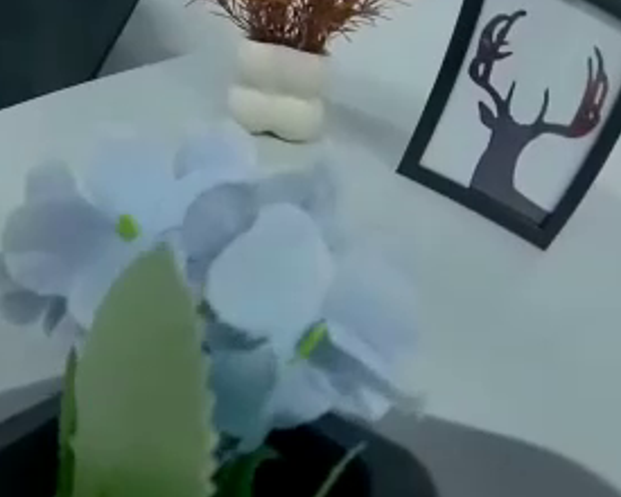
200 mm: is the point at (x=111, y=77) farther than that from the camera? Yes
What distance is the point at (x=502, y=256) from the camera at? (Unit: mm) Roughly 274 mm
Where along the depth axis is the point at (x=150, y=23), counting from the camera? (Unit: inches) Roughly 23.3 in
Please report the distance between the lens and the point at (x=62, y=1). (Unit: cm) Roughly 38.7 cm
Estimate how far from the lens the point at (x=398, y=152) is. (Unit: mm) Roughly 362 mm
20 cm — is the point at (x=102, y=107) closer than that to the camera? No
